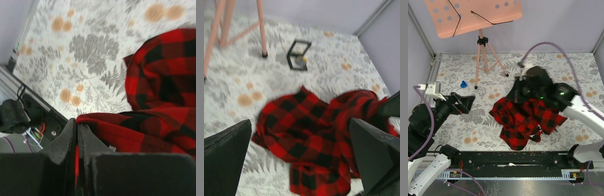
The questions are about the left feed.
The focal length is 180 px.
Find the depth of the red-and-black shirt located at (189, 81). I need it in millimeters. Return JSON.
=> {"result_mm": 355}
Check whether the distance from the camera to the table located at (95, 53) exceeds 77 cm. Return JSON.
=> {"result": false}
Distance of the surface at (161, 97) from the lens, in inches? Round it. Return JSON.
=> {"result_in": 15}
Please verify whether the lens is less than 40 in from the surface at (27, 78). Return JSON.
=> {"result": true}
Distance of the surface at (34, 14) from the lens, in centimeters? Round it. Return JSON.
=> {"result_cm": 58}
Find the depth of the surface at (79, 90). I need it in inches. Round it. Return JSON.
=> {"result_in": 19}
